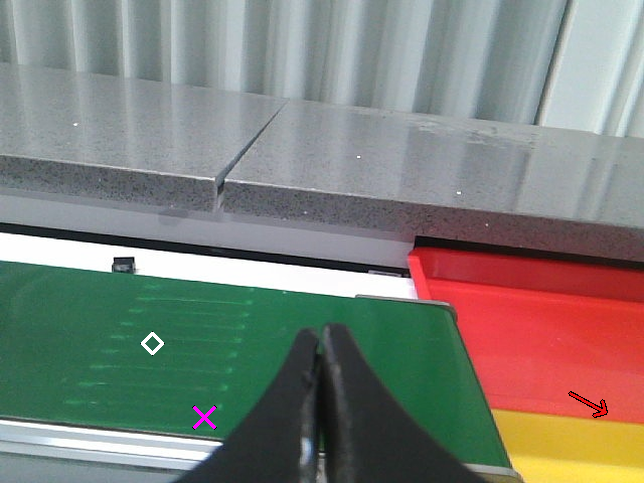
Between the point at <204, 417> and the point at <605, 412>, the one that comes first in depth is the point at <204, 417>.
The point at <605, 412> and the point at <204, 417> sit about 27.2 cm from each other.
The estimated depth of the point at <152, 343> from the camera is 30.8 cm.
